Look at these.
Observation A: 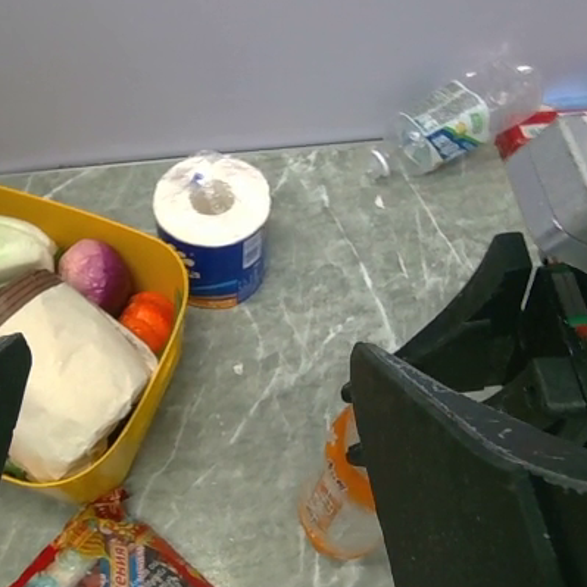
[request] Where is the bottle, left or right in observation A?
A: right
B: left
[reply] A
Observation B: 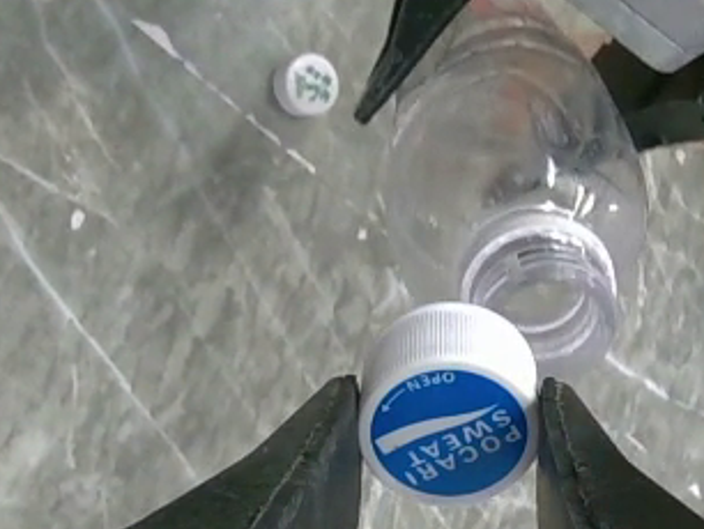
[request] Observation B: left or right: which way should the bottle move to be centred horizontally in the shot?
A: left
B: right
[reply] A
